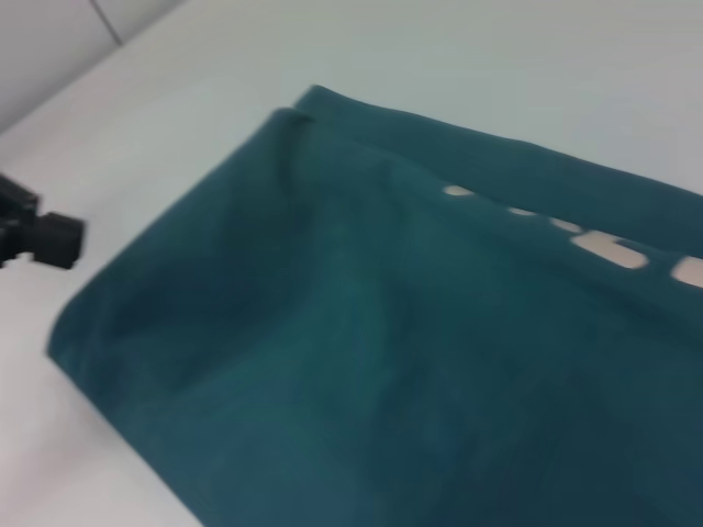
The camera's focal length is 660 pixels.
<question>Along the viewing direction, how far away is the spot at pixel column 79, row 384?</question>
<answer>about 14.3 in</answer>
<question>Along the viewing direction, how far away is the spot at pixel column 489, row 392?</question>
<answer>about 10.9 in</answer>
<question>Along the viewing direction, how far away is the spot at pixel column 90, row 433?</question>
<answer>about 13.5 in</answer>
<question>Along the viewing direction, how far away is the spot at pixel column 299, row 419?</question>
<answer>about 11.7 in</answer>
